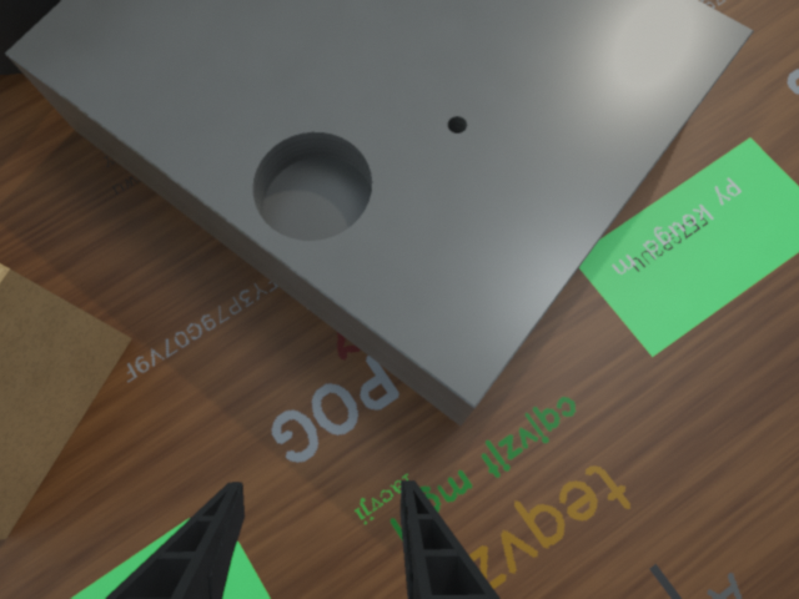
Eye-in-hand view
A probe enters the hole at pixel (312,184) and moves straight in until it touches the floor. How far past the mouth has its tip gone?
roughly 0.016 metres

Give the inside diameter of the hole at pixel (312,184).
roughly 0.037 metres

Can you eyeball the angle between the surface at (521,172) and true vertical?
roughly 90°

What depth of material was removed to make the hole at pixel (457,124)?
roughly 0.009 metres

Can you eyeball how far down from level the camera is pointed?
roughly 73°

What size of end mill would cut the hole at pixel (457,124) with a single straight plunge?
roughly 0.006 metres

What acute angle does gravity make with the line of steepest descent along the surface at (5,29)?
roughly 8°

